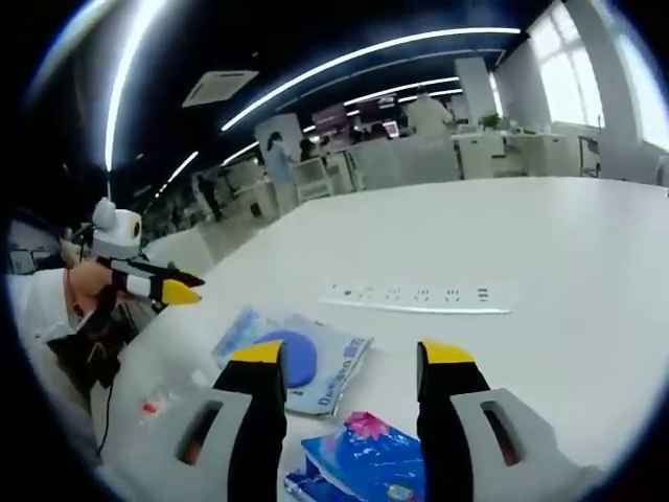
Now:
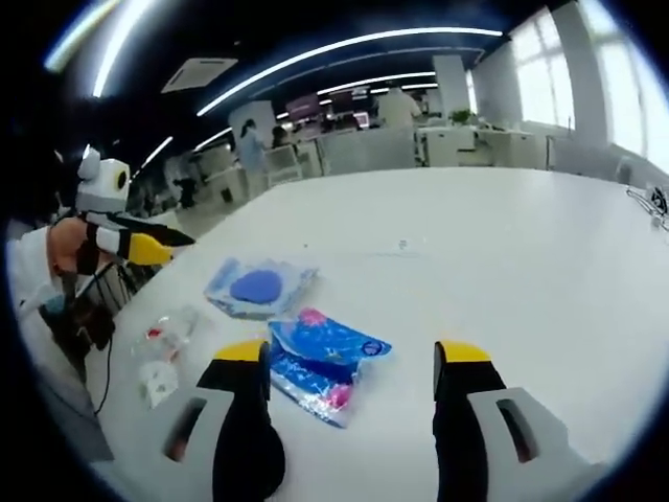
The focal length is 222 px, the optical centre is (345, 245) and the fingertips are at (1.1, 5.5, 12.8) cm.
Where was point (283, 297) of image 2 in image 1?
[322, 384]
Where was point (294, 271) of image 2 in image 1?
[333, 338]
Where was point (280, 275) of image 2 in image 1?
[314, 340]
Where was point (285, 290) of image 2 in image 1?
[324, 368]
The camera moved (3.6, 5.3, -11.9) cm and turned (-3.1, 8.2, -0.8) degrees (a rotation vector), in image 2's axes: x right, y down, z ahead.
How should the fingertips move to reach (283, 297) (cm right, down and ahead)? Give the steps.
In image 1: (322, 384)
Lens distortion: too large to triangulate
Depth ≈ 31.3 cm
Right of the camera ≈ -9.2 cm
Down from the camera ≈ 7.8 cm
From the fingertips = (right, down, depth) - fingertips = (-9.2, 7.8, 31.3) - (1.1, 5.5, 12.8) = (-10.3, 2.3, 18.5) cm
Between the fingers? no
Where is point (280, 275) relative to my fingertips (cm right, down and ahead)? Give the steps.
In image 1: (314, 340)
Lens distortion: too large to triangulate
Depth ≈ 36.2 cm
Right of the camera ≈ -11.0 cm
Down from the camera ≈ 5.2 cm
From the fingertips = (right, down, depth) - fingertips = (-11.0, 5.2, 36.2) - (1.1, 5.5, 12.8) = (-12.1, -0.3, 23.4) cm
Between the fingers? no
